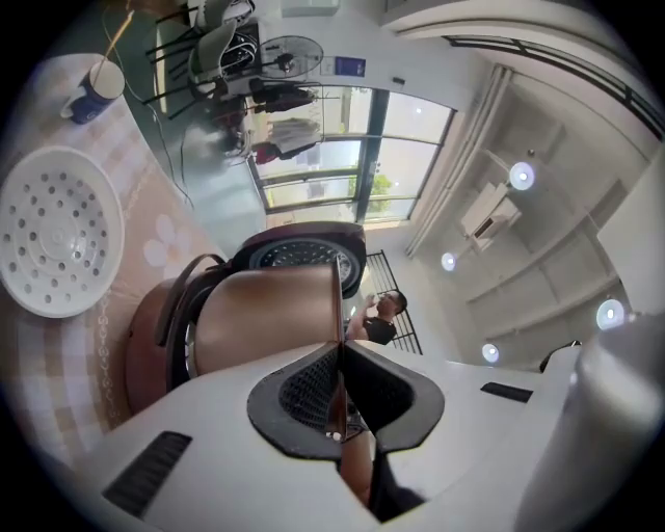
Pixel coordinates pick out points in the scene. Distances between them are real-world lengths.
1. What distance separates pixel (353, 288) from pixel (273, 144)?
They're about 9.0ft apart.
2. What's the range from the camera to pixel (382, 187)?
Approximately 12.3ft.
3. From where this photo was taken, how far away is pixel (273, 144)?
Looks like 6.6ft.
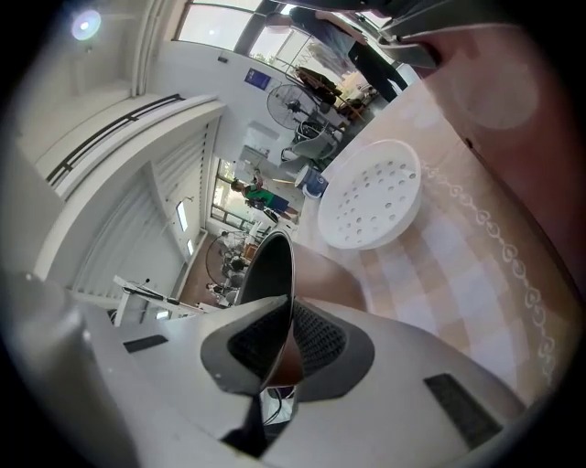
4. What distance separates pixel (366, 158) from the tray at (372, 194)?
They're about 0.3ft apart.
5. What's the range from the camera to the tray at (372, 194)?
Approximately 0.8ft.
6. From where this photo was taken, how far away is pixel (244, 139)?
Looks like 7.9ft.
